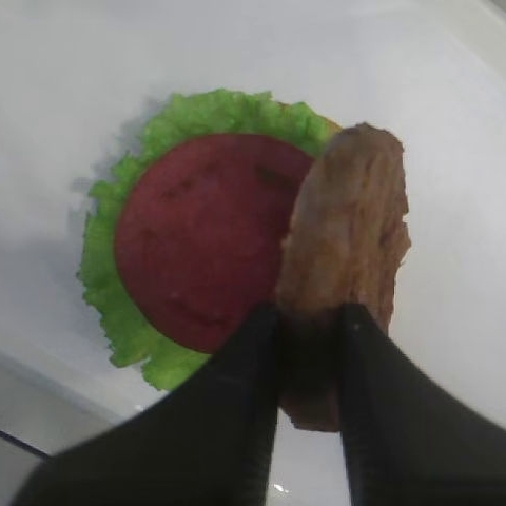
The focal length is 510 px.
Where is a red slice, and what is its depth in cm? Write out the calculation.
Position in the image: (201, 227)
Edge pixels: (172, 338), (232, 134)
Size in the image = √((232 - 172)² + (338 - 134)²) = 213 px
Actual size ≈ 8.0 cm
Depth = focal length × actual size / size in the image = 510 × 8.0 / 213 = 19.2 cm
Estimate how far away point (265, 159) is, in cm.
18.8
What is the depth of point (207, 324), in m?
0.195
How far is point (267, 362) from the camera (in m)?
0.093
